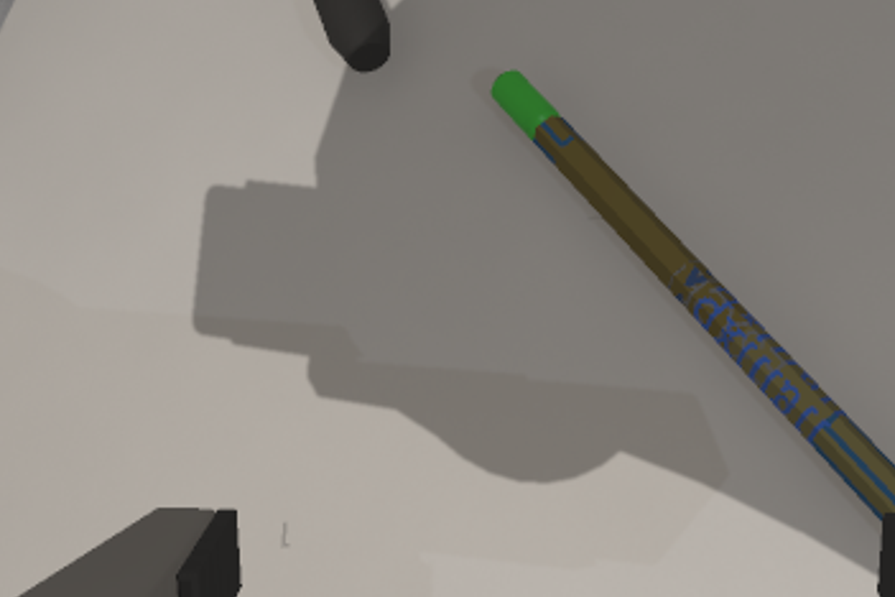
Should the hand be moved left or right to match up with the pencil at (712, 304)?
I'm going with right.
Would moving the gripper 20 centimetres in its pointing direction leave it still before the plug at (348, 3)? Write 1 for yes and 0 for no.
0
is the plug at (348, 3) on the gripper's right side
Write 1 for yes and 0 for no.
0
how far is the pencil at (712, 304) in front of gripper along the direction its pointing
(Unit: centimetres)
Looks like 5.1 centimetres.
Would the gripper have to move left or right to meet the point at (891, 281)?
My answer: right.
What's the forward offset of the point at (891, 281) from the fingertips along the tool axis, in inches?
Close to 2.1 inches.
